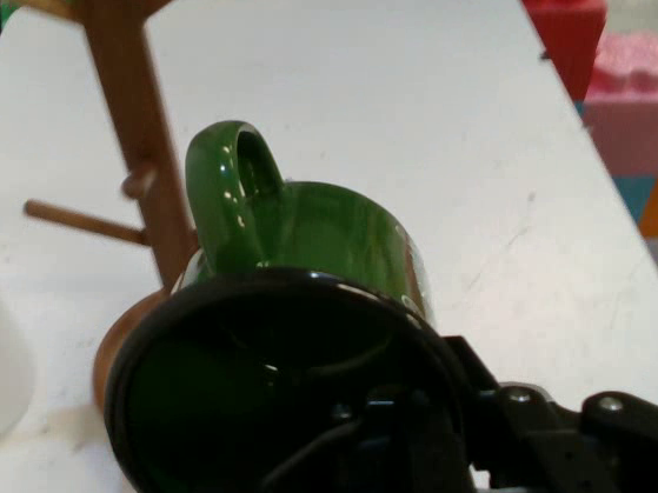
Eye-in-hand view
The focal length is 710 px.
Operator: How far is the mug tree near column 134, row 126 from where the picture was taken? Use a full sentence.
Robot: The z-distance from the camera to the mug tree near column 134, row 126 is 12.3 inches.
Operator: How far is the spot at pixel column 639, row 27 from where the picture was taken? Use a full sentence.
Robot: The z-distance from the camera to the spot at pixel column 639, row 27 is 77.6 inches.
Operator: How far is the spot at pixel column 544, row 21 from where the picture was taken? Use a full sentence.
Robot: The z-distance from the camera to the spot at pixel column 544, row 21 is 39.9 inches.
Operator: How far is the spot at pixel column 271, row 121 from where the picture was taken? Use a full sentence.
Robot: The z-distance from the camera to the spot at pixel column 271, row 121 is 27.6 inches.
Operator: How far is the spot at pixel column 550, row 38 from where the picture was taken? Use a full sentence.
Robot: The z-distance from the camera to the spot at pixel column 550, row 38 is 40.7 inches.
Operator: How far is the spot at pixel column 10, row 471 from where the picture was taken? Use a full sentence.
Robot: The z-distance from the camera to the spot at pixel column 10, row 471 is 17.8 inches.
